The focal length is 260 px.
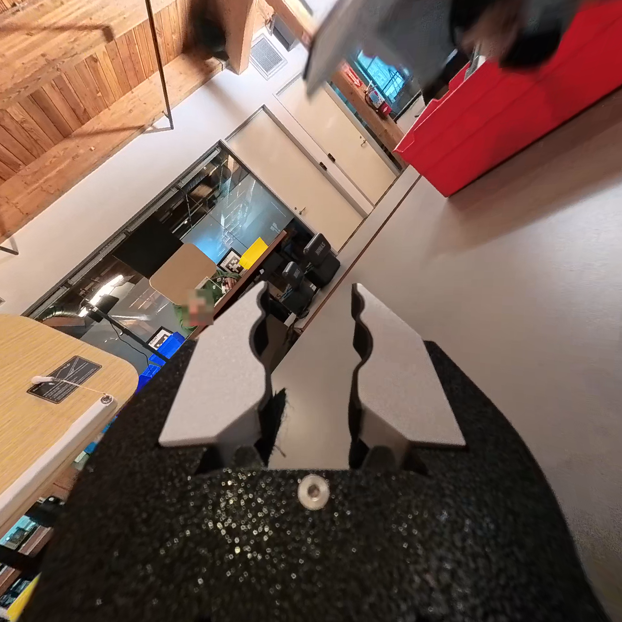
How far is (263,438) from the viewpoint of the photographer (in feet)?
0.961

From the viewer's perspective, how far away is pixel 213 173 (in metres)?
3.836

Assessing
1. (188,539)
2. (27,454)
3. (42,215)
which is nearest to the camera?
(188,539)

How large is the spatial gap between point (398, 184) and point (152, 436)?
81.0cm

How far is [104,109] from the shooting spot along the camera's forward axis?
3.204 meters

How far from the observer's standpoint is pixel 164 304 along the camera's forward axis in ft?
11.791

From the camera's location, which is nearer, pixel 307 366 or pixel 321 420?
pixel 321 420

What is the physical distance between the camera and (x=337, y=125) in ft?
15.000

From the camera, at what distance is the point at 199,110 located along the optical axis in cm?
371.2

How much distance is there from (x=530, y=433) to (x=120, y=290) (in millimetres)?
1787

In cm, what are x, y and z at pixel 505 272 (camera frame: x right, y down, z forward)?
(14.6, -2.9, 19.6)

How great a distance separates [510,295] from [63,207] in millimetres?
4415

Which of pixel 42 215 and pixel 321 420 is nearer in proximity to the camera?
pixel 321 420

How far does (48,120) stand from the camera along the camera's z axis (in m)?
2.760

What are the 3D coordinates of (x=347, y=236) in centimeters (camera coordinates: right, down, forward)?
(64.6, -131.1, 458.3)

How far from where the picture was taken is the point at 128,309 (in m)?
3.431

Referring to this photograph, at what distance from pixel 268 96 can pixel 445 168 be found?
499.3 cm
